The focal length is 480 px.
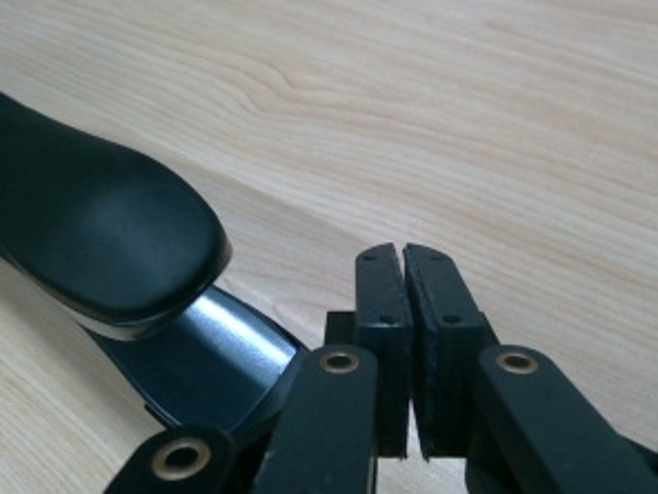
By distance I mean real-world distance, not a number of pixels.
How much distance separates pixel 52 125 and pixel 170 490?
0.103 meters

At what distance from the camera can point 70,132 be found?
116mm

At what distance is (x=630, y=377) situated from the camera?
0.158 metres

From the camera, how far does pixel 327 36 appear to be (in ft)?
1.014

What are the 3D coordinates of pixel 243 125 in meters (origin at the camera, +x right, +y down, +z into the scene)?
(-0.046, -0.066, 0.268)

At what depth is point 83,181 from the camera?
3.94 inches

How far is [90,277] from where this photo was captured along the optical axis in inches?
3.52

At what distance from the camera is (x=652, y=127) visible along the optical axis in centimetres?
22.4

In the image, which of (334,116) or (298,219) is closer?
(298,219)

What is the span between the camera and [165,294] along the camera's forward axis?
0.086 m

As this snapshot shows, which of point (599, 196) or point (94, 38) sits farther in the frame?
point (94, 38)

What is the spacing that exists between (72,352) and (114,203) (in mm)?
130

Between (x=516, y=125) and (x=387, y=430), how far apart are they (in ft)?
0.682

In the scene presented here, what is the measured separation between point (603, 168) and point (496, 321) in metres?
0.097

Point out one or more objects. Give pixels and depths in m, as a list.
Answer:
- stapler (78,225): 0.094 m

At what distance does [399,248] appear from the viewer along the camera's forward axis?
0.669ft

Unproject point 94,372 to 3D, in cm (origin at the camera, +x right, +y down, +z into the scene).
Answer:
(-9.0, 4.9, 19.1)

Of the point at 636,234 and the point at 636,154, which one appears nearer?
the point at 636,234
